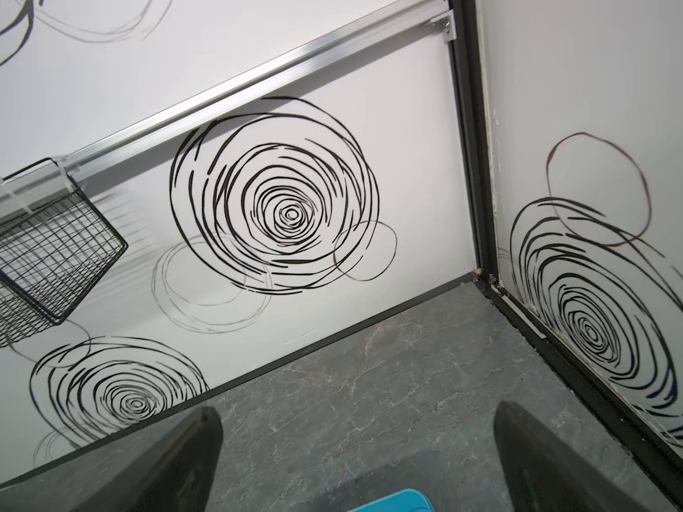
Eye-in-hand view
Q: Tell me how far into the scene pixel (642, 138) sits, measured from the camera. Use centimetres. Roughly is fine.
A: 22
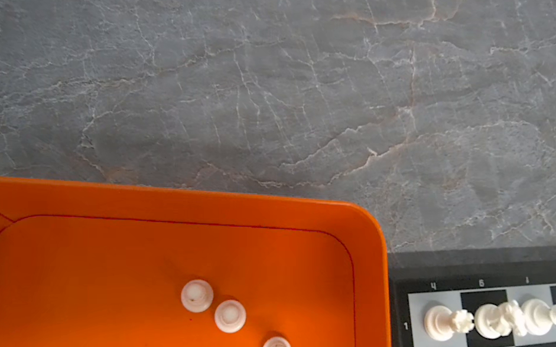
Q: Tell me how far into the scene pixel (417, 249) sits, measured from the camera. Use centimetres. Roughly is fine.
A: 23
